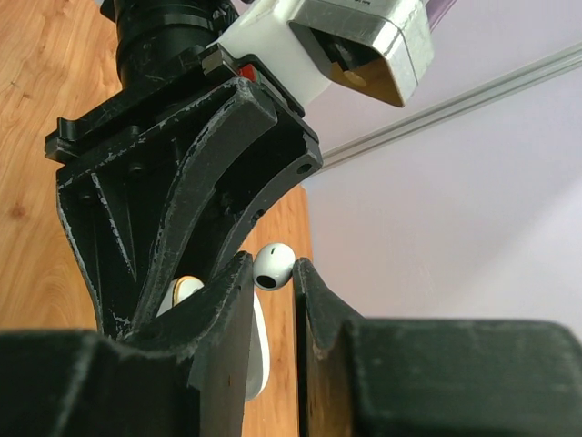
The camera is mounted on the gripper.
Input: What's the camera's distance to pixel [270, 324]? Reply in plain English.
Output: Relative to the camera, pixel [270, 324] sits at a depth of 652 millimetres.
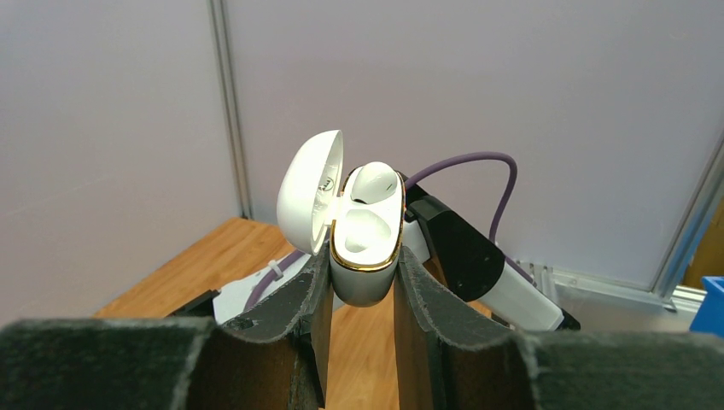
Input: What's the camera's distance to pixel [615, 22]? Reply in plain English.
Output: Relative to the camera, pixel [615, 22] sits at a depth of 607 millimetres.
